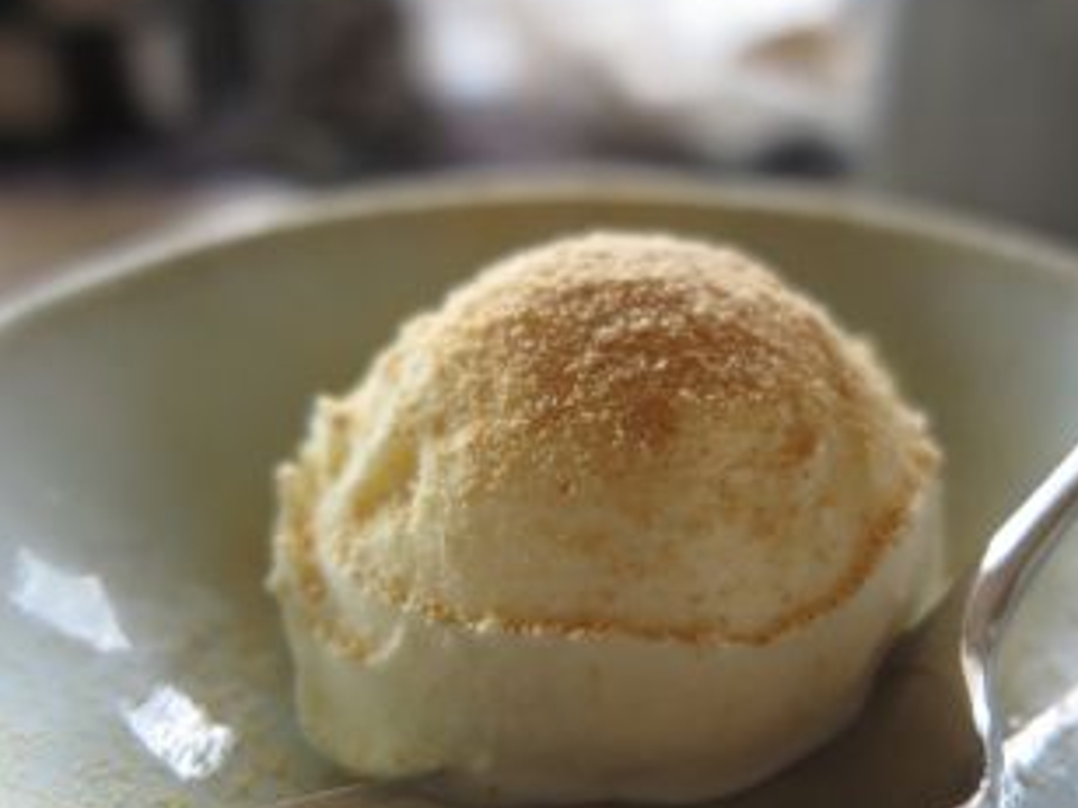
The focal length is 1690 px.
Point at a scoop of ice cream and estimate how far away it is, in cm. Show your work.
Position in the image: (603, 529)
Edge pixels: (288, 627), (925, 431)
Size in pixels = sqrt((925 - 288)^2 + (627 - 431)^2) = 666 px
Actual size: about 5.2 cm
Distance from the camera = focal length * actual size / size in pixels = 1690 * 5.2 / 666 = 13.2 cm
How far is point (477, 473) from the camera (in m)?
0.131
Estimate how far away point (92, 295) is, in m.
0.155
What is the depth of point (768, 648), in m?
0.129
